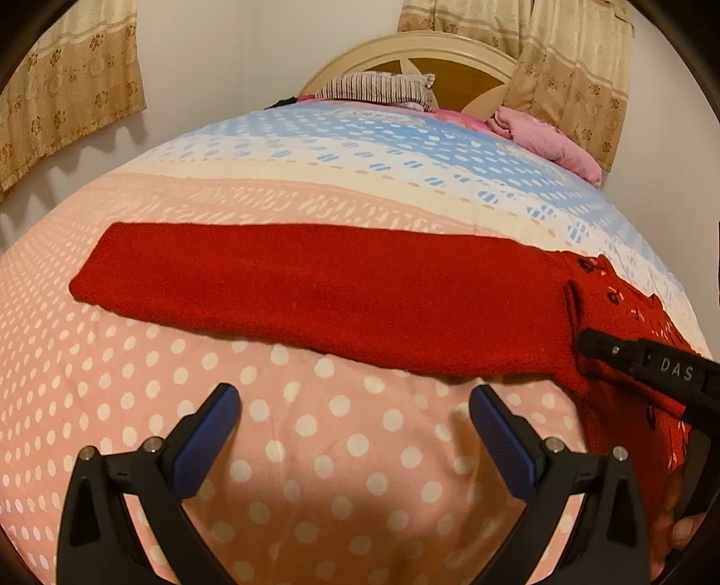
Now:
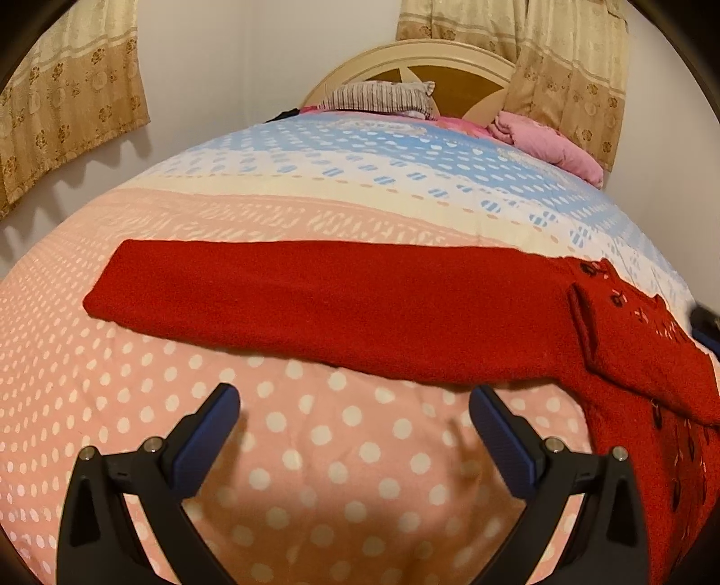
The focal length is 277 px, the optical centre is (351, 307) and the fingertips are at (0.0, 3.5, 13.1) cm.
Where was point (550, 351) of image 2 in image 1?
[546, 346]
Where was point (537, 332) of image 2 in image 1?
[533, 326]
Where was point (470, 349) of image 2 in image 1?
[465, 341]
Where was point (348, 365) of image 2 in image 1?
[336, 352]
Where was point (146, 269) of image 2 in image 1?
[133, 251]
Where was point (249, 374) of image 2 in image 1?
[232, 360]
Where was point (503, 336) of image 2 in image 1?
[499, 329]
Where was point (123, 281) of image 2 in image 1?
[110, 263]
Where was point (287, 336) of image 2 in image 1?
[275, 322]
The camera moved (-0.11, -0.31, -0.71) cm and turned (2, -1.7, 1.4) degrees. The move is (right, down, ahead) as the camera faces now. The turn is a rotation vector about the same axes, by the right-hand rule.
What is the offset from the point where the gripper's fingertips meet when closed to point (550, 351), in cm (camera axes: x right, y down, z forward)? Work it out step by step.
In image 1: (546, 346)
Lens distortion: too large to triangulate
Estimated depth ≈ 14.5 cm
Right of the camera ≈ 13.1 cm
Down from the camera ≈ 2.8 cm
From the fingertips = (right, down, depth) - fingertips = (13.1, 2.8, 14.5) - (0.0, 3.5, 13.1) = (13.1, -0.7, 1.4) cm
If I closed now, would that point be between the fingertips? no
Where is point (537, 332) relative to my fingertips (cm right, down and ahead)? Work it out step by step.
In image 1: (533, 326)
Lens distortion: too large to triangulate
Estimated depth ≈ 15.8 cm
Right of the camera ≈ 12.8 cm
Down from the camera ≈ 1.7 cm
From the fingertips = (right, down, depth) - fingertips = (12.8, 1.7, 15.8) - (0.0, 3.5, 13.1) = (12.8, -1.8, 2.7) cm
If I closed now, would that point be between the fingertips? no
